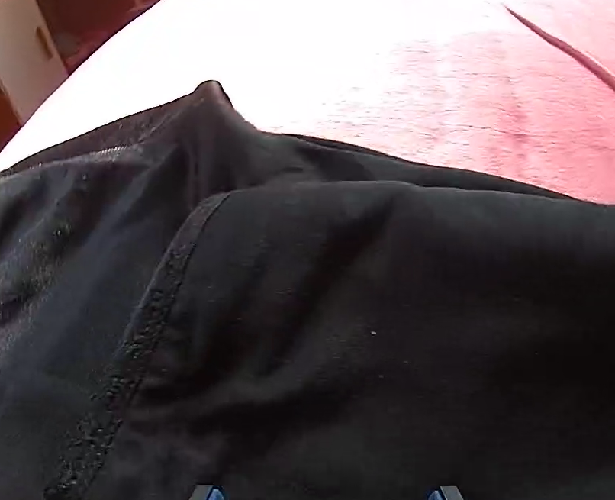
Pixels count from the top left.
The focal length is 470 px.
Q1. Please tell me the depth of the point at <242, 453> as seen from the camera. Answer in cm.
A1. roughly 12.0 centimetres

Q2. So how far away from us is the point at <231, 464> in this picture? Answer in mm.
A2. roughly 118 millimetres

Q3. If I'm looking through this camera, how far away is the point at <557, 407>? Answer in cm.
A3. roughly 11.0 centimetres

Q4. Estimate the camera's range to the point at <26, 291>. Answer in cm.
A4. roughly 18.7 centimetres

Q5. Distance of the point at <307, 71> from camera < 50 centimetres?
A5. yes

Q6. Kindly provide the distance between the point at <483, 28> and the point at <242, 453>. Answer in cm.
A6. roughly 36.4 centimetres

